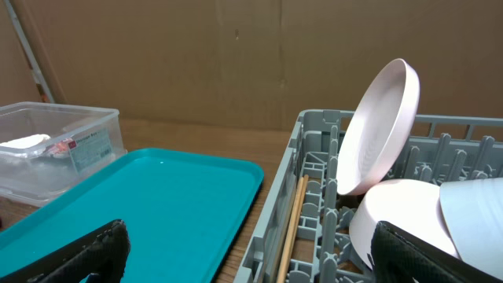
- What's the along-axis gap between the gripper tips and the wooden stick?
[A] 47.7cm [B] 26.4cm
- B
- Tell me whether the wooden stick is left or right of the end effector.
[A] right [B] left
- A
